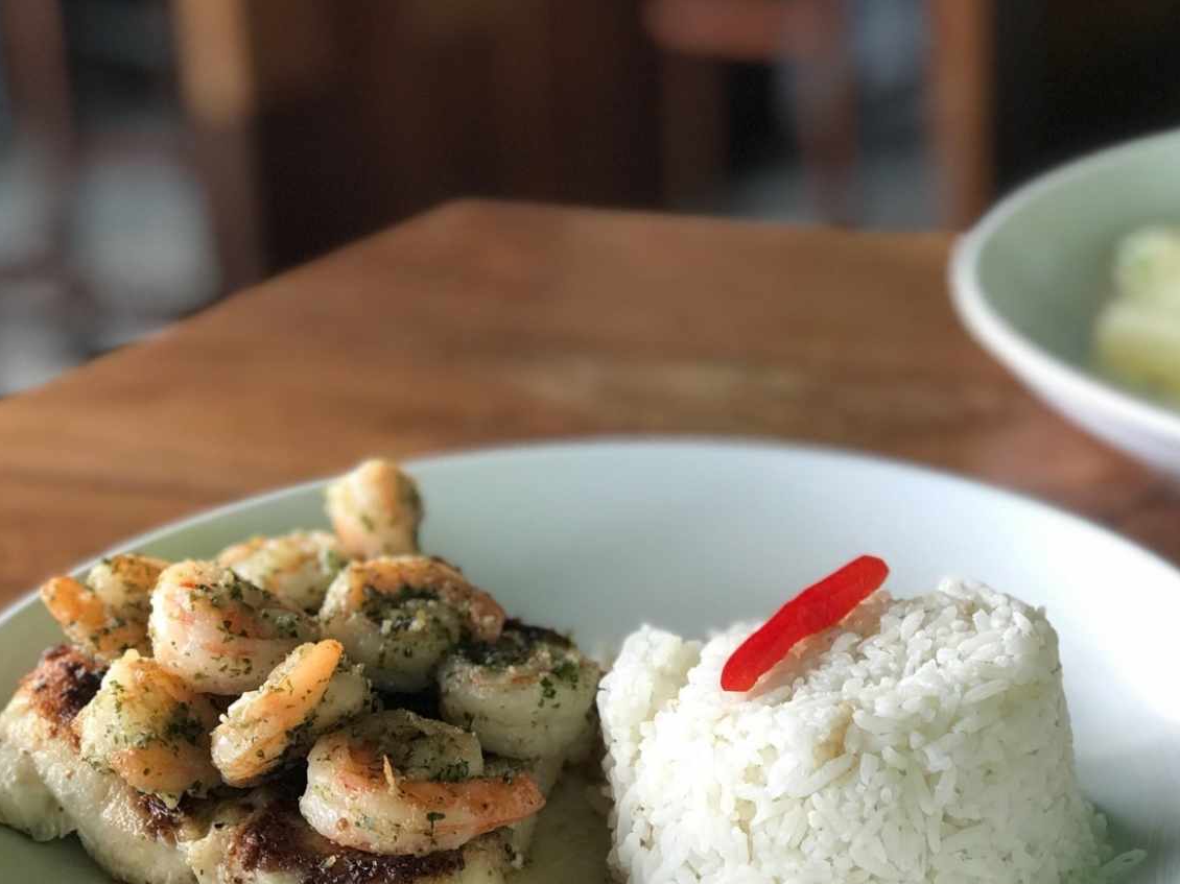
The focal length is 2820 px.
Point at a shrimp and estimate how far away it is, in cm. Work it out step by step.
Position in the image: (411, 789)
Edges: (307, 779), (542, 797)
Size in pixels = √((542 − 307)² + (797 − 779)²) = 236 px
Real size ≈ 4.5 cm
Depth = focal length × real size ÷ size in pixels = 2820 × 4.5 ÷ 236 = 53.8 cm
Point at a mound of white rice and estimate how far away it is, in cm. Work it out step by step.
Position in the image: (851, 802)
Edges: (614, 834), (1071, 773)
Size in pixels = √((1071 − 614)² + (834 − 773)²) = 461 px
Real size ≈ 8.9 cm
Depth = focal length × real size ÷ size in pixels = 2820 × 8.9 ÷ 461 = 54.4 cm
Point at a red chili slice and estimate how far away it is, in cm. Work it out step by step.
Position in the image: (803, 620)
Edges: (721, 684), (883, 559)
Size in pixels = √((883 − 721)² + (684 − 559)²) = 205 px
Real size ≈ 4.1 cm
Depth = focal length × real size ÷ size in pixels = 2820 × 4.1 ÷ 205 = 56.4 cm
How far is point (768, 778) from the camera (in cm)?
54.1
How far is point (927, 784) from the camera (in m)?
0.541
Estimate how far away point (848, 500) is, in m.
0.690
